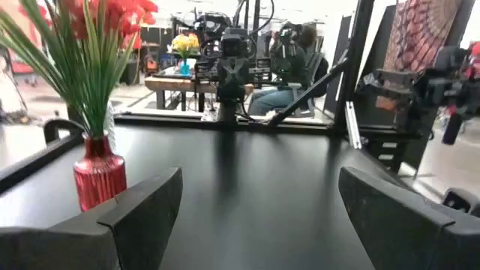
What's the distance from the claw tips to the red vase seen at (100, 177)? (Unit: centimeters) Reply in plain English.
Around 26.5 cm, I'd say.
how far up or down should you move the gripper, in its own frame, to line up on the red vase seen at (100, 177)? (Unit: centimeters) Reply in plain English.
You'd move 9.3 cm down.
